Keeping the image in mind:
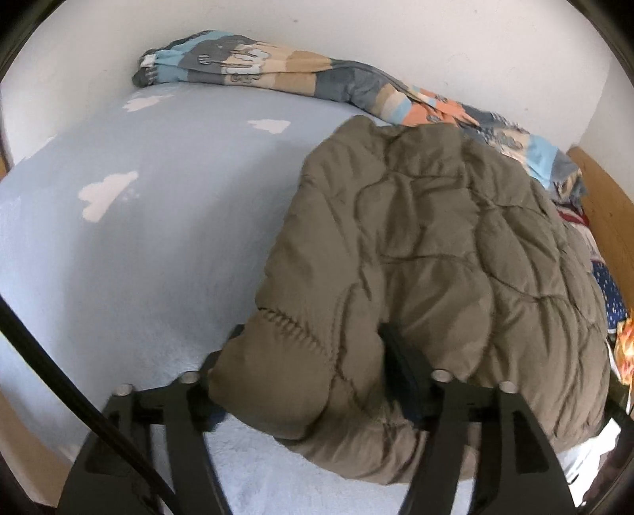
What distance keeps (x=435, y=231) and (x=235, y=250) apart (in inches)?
6.32

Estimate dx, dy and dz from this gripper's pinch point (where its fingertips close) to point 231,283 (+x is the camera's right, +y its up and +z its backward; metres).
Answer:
(-0.066, 0.021, -0.057)

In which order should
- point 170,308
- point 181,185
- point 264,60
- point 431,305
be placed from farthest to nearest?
point 264,60, point 181,185, point 170,308, point 431,305

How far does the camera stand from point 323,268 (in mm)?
104

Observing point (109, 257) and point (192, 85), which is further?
point (192, 85)

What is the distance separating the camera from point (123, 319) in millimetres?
144

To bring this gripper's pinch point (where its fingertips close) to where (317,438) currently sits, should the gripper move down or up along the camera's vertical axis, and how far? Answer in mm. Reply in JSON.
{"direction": "down", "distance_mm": 30}

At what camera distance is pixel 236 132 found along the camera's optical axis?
348 mm

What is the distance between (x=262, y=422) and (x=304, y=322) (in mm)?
39

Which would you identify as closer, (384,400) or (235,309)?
(384,400)

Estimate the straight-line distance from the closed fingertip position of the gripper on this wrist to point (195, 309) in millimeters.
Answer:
96

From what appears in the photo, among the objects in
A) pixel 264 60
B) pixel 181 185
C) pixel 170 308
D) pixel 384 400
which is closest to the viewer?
pixel 384 400

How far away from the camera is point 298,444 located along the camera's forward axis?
0.076m

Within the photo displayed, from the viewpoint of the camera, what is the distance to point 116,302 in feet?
0.489

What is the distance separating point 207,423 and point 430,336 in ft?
0.330

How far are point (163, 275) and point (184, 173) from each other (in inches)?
6.01

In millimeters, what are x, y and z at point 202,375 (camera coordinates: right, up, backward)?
(-40, -40, -76)

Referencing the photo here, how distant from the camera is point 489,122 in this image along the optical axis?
576 millimetres

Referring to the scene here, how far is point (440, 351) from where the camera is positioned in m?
0.098

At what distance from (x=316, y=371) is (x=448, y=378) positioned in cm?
4.7

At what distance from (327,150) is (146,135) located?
350 mm

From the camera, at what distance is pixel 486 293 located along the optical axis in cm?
11.2

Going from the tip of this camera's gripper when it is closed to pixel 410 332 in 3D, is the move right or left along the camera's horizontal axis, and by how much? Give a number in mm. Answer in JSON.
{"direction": "right", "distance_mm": 46}

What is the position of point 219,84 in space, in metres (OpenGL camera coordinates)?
(-0.282, 0.537, -0.537)

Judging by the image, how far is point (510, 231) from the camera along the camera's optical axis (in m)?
0.137

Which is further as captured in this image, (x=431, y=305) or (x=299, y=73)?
(x=299, y=73)

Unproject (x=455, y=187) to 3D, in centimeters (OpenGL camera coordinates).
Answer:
(11.2, 6.2, -16.3)
